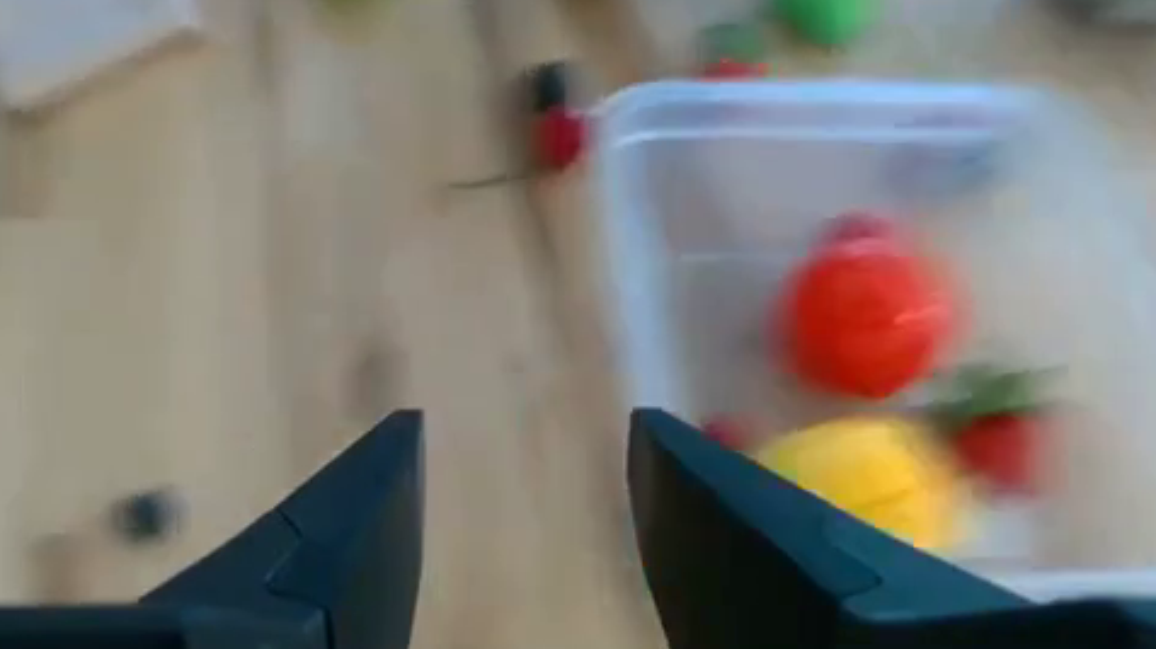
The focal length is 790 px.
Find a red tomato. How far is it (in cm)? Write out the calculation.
Pixel: (866, 330)
Edges: (791, 280), (940, 354)
Size in pixels = sqrt((940 - 791)**2 + (354 - 280)**2) = 166 px
True size ~ 5.3 cm
Distance from the camera = focal length * true size / size in pixels = 790 * 5.3 / 166 = 25.2 cm
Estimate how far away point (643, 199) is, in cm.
31.5
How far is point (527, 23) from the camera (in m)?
0.37
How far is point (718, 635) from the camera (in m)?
0.08
